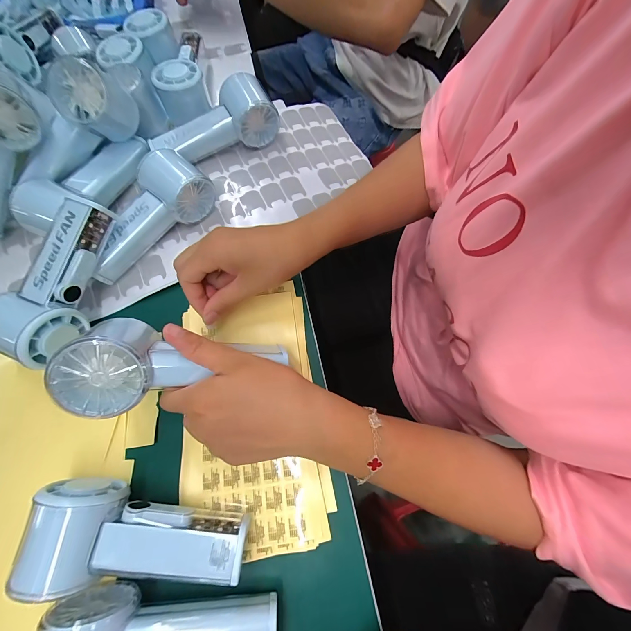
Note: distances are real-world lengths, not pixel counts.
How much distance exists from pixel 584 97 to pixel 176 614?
40.2 cm

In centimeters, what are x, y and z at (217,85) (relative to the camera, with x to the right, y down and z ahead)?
(-16.4, -38.6, 47.6)

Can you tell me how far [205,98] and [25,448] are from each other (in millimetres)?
422

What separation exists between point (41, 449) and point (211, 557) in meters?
0.190

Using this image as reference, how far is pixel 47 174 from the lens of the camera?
30.6 centimetres

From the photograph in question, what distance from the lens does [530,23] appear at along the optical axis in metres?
0.170

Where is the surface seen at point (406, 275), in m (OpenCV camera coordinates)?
(0.127, -0.056, 0.396)

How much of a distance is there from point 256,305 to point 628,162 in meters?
0.270

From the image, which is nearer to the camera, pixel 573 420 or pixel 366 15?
pixel 573 420

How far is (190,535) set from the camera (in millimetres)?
203

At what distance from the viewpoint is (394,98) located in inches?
24.31

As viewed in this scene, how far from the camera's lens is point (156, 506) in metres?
0.217

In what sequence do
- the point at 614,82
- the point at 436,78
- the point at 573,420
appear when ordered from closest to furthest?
the point at 614,82, the point at 573,420, the point at 436,78

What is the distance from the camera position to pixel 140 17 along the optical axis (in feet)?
1.180

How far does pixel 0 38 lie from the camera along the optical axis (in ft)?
1.034

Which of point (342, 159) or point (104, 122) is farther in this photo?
point (342, 159)

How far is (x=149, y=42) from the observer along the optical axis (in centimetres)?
36.0

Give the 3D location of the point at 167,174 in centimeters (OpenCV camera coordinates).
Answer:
(-15.1, -14.3, 28.9)

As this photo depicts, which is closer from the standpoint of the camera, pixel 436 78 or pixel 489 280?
pixel 489 280

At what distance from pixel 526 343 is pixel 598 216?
0.272 ft

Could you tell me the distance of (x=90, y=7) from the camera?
44.4 centimetres

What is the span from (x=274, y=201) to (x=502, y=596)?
0.518 meters

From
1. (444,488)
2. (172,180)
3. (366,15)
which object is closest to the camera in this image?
(444,488)
